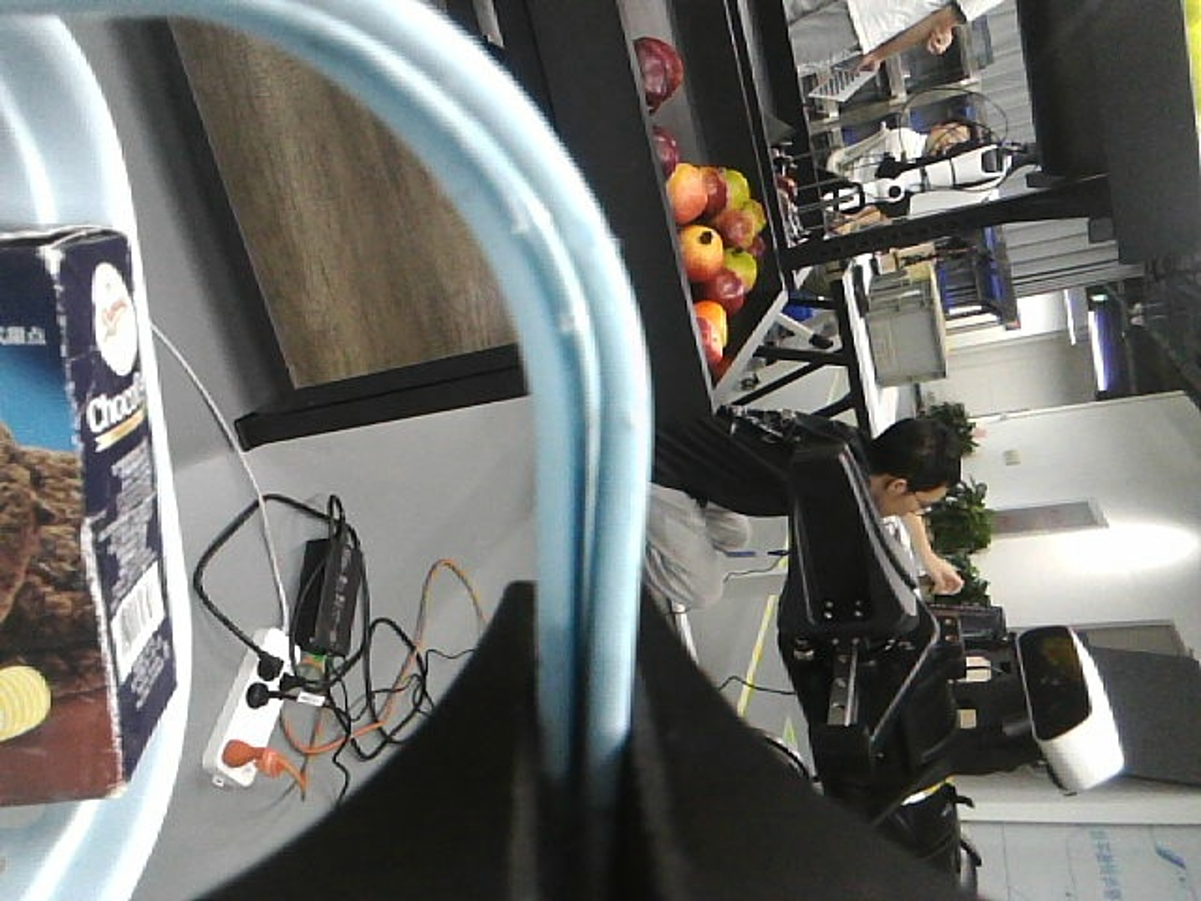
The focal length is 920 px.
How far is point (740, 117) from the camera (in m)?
1.503
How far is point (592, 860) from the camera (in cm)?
9.7
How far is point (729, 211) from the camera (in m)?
1.385
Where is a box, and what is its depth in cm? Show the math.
Position in the image: (85, 624)
Endpoints: (88, 228), (88, 796)
Size in pixels = 796 − 228 = 568 px
True size ≈ 11.8 cm
Depth = focal length × true size / size in pixels = 920 × 11.8 / 568 = 19.1 cm
